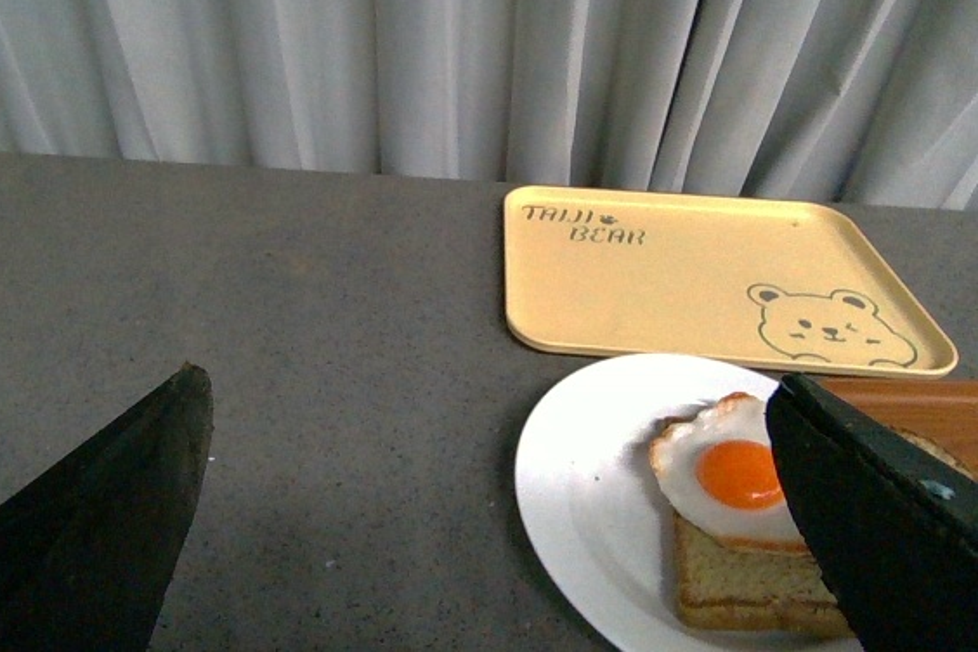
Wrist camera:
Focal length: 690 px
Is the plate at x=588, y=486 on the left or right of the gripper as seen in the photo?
right
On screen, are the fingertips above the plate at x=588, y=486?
yes
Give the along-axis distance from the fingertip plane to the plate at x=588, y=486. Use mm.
179
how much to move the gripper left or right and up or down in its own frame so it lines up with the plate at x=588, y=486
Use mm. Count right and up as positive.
[81, -228]
